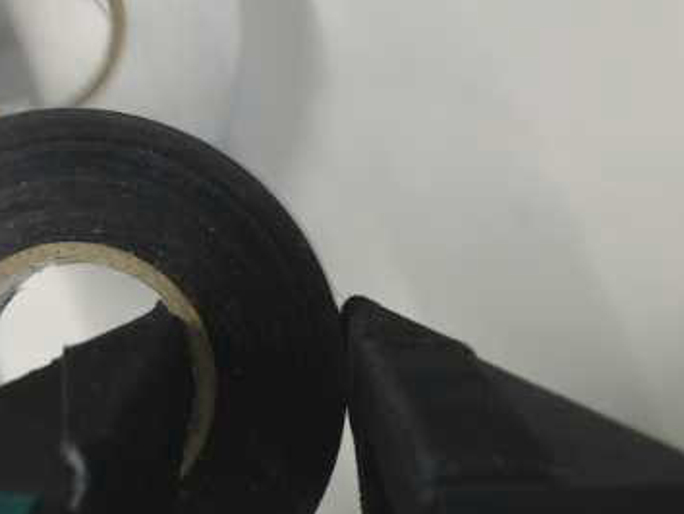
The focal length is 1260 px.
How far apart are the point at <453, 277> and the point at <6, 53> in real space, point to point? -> 9.2 centimeters.
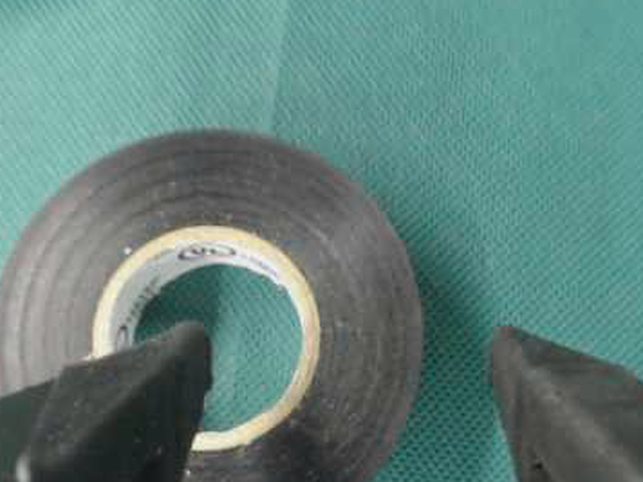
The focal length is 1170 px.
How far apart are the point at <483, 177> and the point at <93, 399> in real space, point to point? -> 11.5 centimeters.
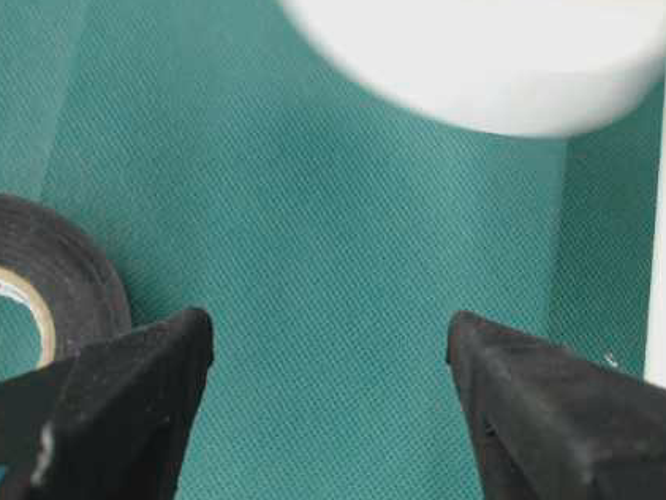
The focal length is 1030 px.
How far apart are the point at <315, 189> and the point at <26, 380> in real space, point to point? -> 15.9 centimeters.
